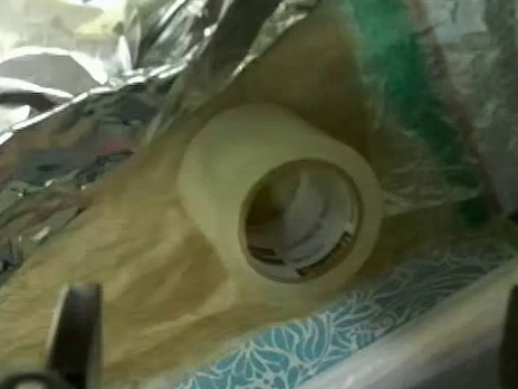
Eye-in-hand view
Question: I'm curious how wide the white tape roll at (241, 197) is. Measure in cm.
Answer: 7.6 centimeters

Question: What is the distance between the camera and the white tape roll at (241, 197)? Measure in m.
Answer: 0.267 meters

